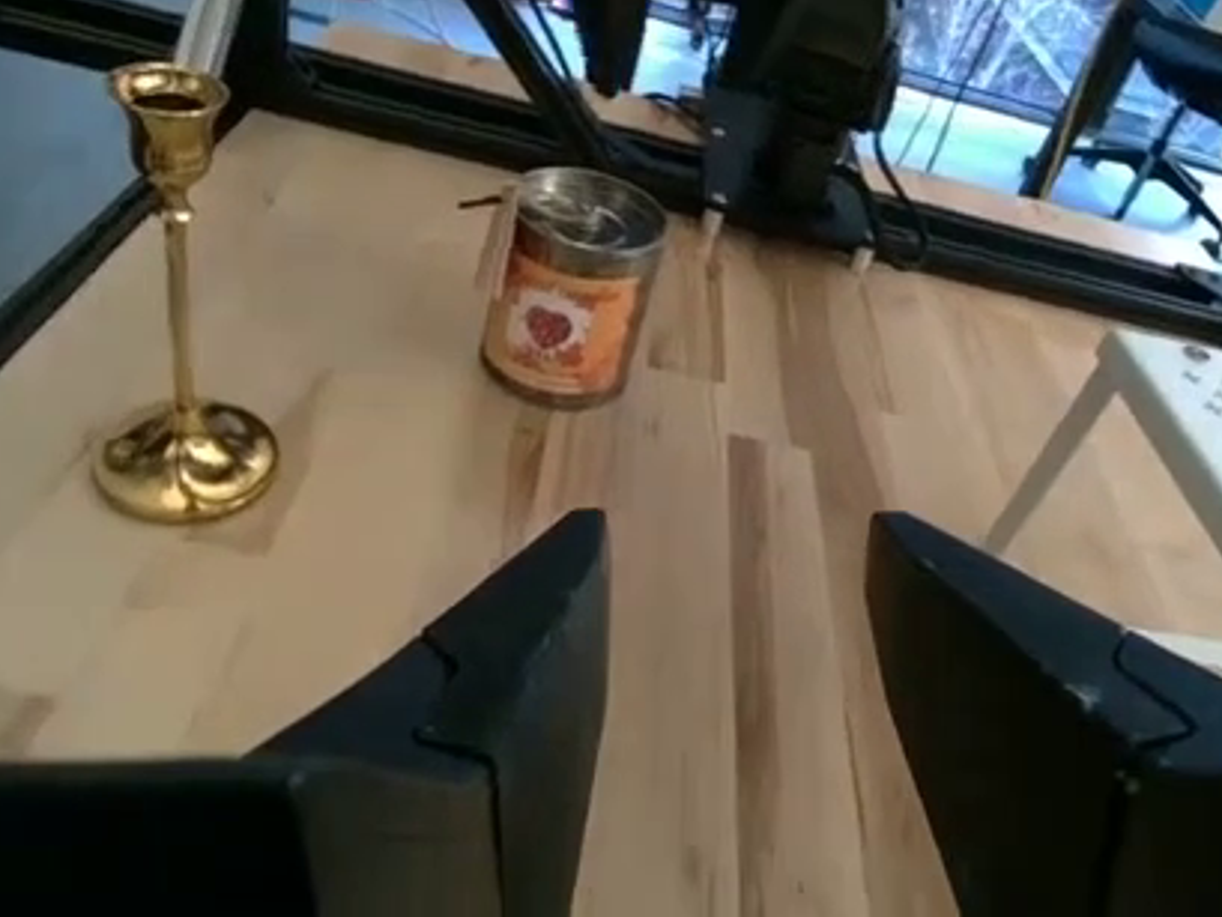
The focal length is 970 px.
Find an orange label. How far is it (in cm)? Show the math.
Position in the image: (563, 315)
Edge pixels: (491, 313), (626, 343)
Size in the image = √((626 - 491)² + (343 - 313)²) = 138 px
Actual size ≈ 6.4 cm
Distance = focal length · actual size / size in the image = 970 · 6.4 / 138 = 45.0 cm
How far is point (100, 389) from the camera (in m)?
0.40
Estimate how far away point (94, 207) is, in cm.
51.0
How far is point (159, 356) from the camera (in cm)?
42.9
